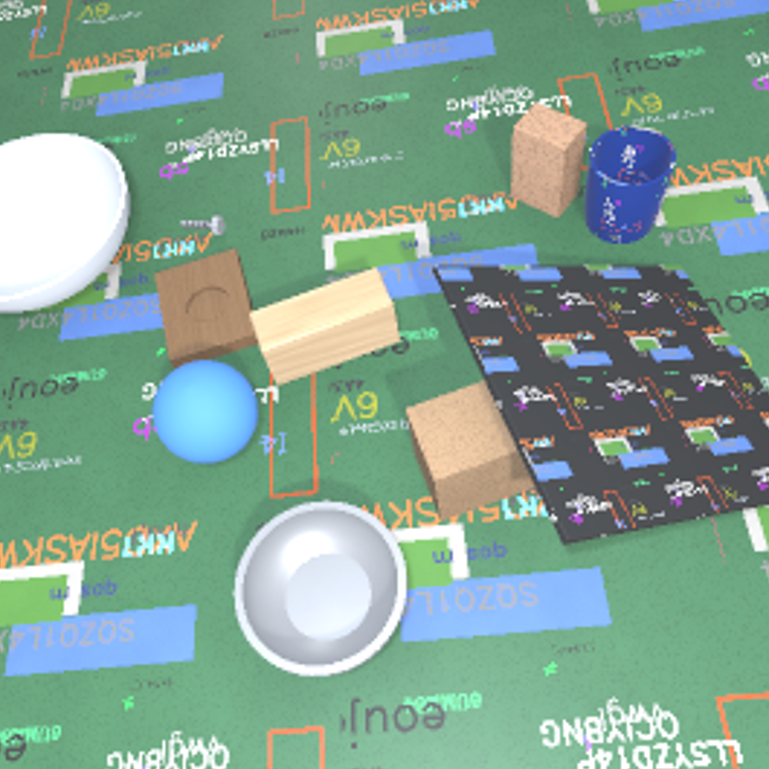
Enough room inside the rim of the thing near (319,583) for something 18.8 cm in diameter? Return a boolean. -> false
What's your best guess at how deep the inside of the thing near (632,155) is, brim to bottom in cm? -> 5.8
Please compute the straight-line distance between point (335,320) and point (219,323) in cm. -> 9.8
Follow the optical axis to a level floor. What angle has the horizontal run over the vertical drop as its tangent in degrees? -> 30
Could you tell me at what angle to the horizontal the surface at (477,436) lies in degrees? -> 0
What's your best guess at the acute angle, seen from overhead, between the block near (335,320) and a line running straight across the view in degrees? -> 19
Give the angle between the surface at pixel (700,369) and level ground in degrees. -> 28
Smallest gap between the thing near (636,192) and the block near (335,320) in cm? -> 15.2
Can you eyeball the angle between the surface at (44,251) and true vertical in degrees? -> 90
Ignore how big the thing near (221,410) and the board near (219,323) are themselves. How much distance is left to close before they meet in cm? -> 3.2
